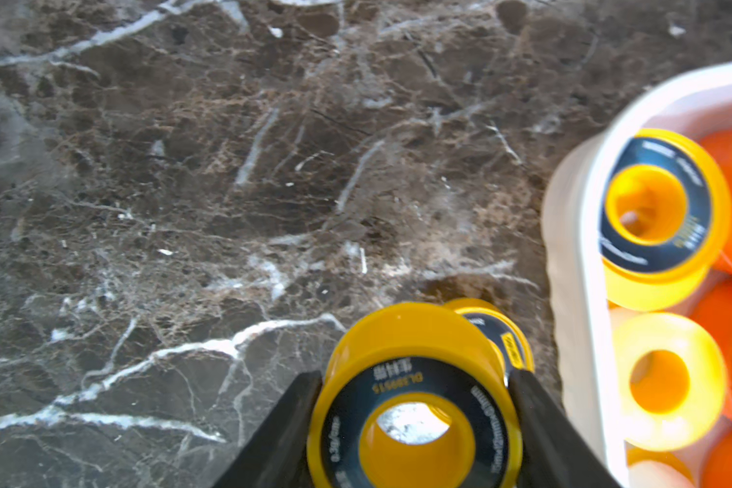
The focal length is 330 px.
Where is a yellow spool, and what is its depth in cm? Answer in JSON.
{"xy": [668, 188], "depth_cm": 12.8}
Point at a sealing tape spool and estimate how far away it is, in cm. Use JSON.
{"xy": [412, 355], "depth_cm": 7.7}
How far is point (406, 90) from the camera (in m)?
0.170
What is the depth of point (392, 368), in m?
0.078
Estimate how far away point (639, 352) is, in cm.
14.6
